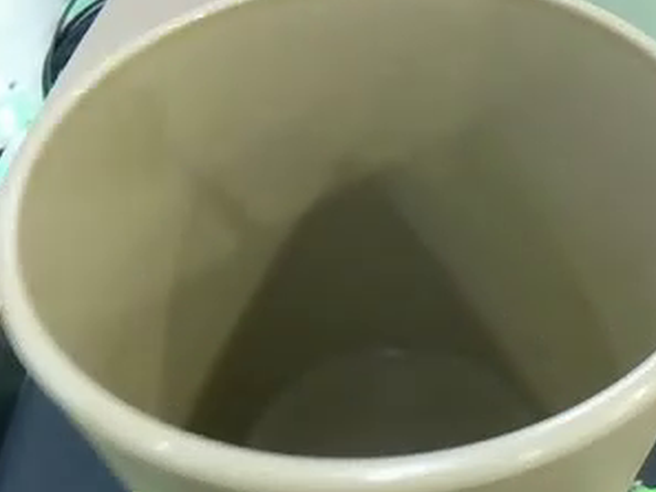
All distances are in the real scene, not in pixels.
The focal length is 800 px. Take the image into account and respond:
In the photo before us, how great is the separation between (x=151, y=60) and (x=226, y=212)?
3.1 centimetres

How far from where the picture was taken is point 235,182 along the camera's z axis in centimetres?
12.8

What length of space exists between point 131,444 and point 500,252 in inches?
3.39

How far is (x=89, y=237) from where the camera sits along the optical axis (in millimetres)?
105

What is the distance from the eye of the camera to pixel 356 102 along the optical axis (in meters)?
0.12

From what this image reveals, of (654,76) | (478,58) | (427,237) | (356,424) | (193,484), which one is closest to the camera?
(193,484)

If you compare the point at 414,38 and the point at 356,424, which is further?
the point at 356,424

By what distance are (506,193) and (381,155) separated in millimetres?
22

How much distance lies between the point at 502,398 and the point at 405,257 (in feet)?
0.12

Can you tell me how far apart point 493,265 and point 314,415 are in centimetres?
5.3

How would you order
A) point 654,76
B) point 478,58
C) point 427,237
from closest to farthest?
point 654,76
point 478,58
point 427,237

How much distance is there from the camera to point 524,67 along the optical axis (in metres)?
0.11

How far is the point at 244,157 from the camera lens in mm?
126

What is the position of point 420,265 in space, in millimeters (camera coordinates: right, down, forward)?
(17, 4, 146)

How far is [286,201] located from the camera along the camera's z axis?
5.35 inches

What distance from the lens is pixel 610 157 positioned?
104 mm

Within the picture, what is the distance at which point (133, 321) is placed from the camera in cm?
11.3

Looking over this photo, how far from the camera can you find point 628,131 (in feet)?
0.33

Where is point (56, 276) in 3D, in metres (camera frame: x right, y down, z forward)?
(-0.033, 0.004, 0.093)

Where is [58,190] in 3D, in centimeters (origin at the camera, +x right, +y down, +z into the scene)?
(-3.5, -0.7, 9.9)

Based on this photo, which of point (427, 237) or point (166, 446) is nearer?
point (166, 446)

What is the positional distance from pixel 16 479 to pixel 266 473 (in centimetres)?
21.7

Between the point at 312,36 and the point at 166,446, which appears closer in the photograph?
the point at 166,446
